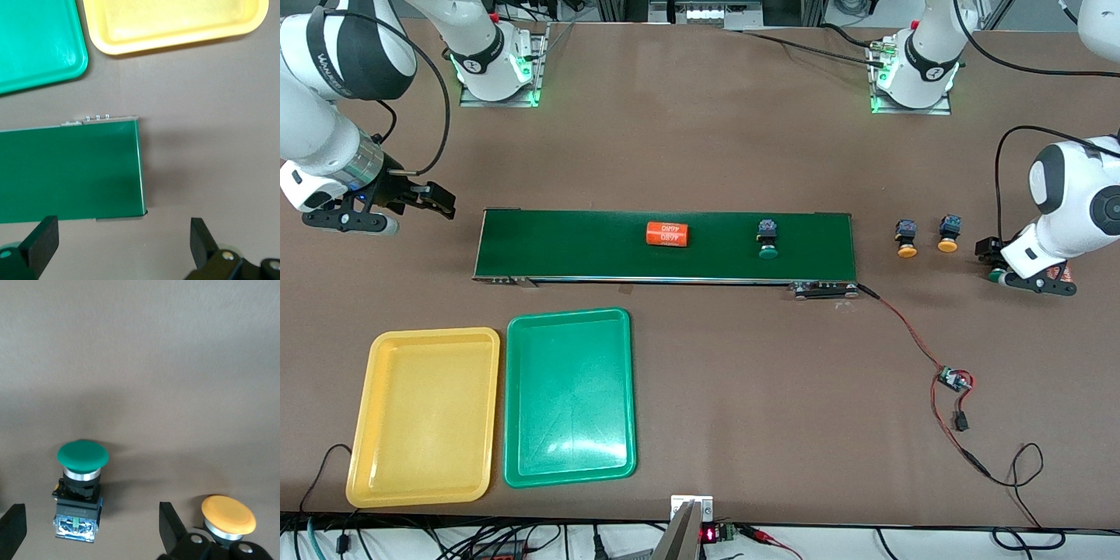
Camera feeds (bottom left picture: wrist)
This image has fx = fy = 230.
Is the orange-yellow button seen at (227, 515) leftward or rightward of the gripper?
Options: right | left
right

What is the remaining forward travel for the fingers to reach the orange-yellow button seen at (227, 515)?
0.006 m

